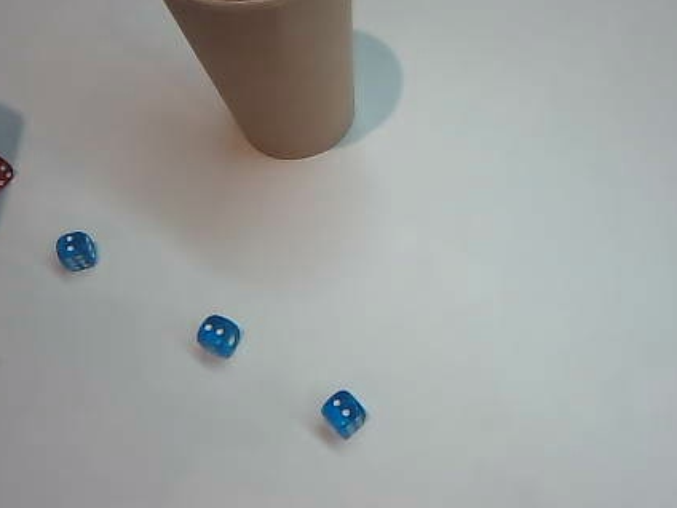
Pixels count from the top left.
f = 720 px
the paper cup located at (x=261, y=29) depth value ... 24.3 cm.
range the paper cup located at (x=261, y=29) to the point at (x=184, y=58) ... 12.7 cm.
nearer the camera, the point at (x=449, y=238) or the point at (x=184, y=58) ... The point at (x=449, y=238).
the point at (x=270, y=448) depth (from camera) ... 25.3 cm.
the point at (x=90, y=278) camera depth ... 30.0 cm.
